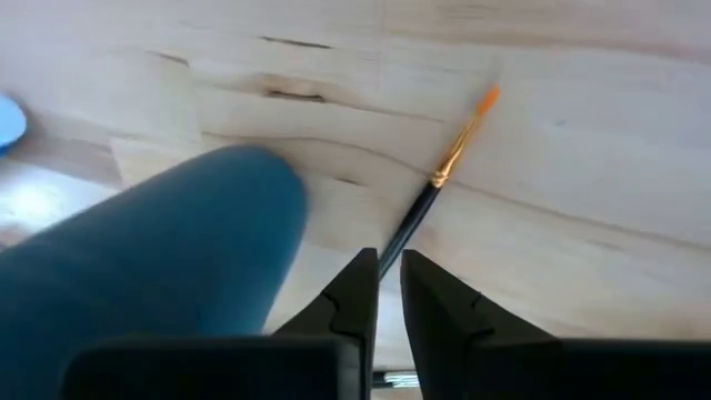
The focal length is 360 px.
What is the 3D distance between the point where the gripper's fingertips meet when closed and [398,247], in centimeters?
6.8

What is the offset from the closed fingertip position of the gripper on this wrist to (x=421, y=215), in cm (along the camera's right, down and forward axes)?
(1.9, -1.2, 5.3)

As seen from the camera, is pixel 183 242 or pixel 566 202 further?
pixel 566 202

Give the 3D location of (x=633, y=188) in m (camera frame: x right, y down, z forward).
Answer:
(0.101, -0.005, 0.130)

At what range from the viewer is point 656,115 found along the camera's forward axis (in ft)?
0.380

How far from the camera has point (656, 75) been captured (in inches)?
4.33

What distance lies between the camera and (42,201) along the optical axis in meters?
0.257

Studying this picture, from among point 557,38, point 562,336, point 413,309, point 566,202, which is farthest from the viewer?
point 562,336

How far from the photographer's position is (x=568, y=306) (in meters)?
0.167

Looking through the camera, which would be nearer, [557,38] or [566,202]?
[557,38]

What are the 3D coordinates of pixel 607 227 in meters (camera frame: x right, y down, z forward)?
(0.099, 0.010, 0.141)

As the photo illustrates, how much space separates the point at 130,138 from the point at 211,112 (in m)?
0.061

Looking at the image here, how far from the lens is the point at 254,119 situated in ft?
0.538

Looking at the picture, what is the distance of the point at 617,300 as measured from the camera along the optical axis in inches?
6.20

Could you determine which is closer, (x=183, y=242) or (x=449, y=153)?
(x=183, y=242)

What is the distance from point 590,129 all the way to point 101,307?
154mm

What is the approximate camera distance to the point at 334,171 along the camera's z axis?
0.166 m

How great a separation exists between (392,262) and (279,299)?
0.292ft

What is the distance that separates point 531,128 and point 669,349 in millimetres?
108

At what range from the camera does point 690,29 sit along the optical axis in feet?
0.335

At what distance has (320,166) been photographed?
0.167m

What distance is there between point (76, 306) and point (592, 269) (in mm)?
179

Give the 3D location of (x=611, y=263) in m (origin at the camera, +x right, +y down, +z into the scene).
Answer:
(0.107, 0.026, 0.149)

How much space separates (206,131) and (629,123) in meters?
0.174

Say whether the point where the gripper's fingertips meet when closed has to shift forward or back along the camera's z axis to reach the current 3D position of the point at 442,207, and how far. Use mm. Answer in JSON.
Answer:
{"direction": "forward", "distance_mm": 50}

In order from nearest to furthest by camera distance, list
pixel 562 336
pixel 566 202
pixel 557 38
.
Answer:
pixel 557 38
pixel 566 202
pixel 562 336

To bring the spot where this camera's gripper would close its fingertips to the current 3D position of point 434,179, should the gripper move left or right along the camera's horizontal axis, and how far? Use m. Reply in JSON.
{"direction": "right", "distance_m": 0.023}
